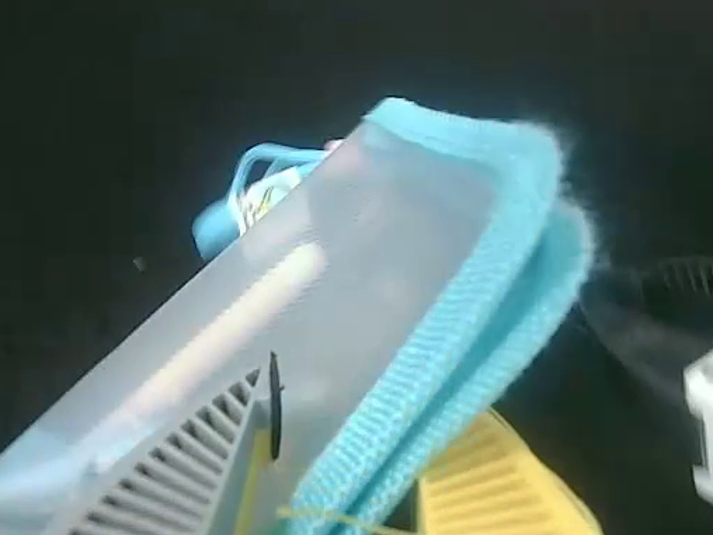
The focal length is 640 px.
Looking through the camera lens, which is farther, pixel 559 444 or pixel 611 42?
pixel 611 42

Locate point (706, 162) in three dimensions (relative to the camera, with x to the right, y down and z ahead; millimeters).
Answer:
(177, -53, 329)

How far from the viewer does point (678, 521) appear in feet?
0.79

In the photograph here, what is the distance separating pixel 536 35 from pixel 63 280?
0.28 meters

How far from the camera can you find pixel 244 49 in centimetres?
35.2

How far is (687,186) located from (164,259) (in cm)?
25.4

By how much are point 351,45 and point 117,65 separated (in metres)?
0.13

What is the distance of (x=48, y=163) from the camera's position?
1.009 ft

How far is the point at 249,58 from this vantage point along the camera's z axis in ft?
1.15

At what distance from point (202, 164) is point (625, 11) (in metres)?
0.26

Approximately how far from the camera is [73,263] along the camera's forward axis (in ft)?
0.92

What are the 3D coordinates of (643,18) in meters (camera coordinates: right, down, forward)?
(0.168, -0.145, 0.380)

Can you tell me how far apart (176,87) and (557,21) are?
22.1 centimetres

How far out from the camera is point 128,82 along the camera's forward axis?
33.7 cm

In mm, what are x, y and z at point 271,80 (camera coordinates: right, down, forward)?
(-46, -100, 342)

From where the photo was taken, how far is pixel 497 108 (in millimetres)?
340

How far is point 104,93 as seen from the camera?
0.33 meters

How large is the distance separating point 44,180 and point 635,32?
33.0 centimetres

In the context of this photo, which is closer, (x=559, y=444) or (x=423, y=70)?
(x=559, y=444)

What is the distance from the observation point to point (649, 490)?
24.5 centimetres
